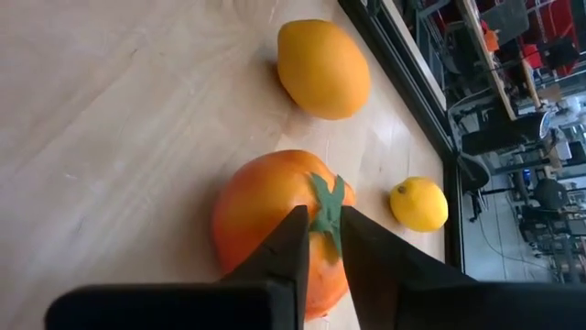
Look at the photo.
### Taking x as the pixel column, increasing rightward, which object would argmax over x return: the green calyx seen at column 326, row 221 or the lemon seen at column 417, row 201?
the lemon

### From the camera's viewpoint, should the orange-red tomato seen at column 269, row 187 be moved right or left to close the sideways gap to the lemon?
right

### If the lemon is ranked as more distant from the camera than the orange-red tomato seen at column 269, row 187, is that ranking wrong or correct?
correct

